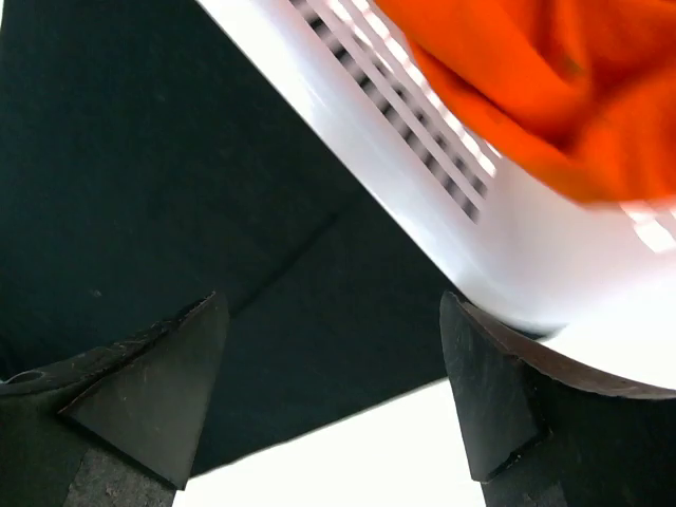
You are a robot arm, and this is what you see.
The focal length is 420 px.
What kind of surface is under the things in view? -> There is a dark, fabric-like sheet lying on a bright white surface.
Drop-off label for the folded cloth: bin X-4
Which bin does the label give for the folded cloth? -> The label gives bin X-4.
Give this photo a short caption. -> Orange cloth in a white basket
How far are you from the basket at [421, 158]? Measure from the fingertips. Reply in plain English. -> The basket at [421, 158] lies roughly 11.2 centimetres from the fingertips.
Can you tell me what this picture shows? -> Between two dark gripper fingers, the camera looks down at a white plastic basket with slotted sides, with a bright orange cloth over it, next to a dark fabric-like sheet.
